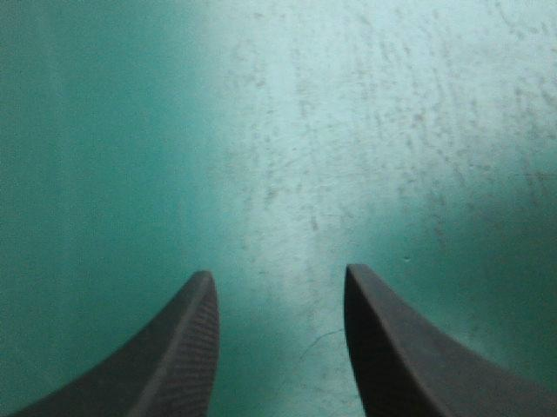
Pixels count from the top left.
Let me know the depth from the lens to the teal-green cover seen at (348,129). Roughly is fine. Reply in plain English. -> Its depth is about 287 millimetres.
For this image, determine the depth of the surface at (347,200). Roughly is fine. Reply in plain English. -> About 272 millimetres from the camera.
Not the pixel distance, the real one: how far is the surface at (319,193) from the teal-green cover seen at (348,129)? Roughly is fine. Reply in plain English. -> 49 millimetres
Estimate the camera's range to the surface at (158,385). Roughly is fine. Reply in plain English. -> 68 millimetres, roughly.
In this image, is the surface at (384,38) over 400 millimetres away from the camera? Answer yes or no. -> no
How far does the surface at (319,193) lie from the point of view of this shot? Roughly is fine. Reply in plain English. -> It's roughly 273 millimetres from the lens.
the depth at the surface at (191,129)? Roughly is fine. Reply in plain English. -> I'd estimate 284 millimetres.
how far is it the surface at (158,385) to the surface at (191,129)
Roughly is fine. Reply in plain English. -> Around 229 millimetres.
